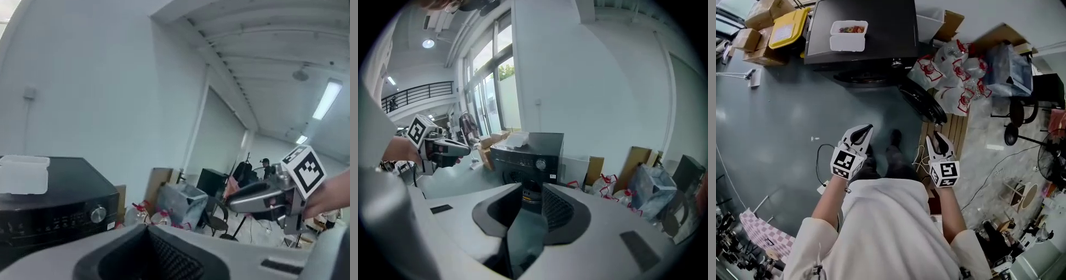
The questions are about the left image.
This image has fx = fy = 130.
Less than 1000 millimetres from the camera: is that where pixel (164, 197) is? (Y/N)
N
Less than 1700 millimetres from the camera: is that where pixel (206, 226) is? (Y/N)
N
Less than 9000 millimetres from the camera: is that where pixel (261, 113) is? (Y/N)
Y
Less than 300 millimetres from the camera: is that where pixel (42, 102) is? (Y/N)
N
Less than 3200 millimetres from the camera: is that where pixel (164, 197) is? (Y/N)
Y
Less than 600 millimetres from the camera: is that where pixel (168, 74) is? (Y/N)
N
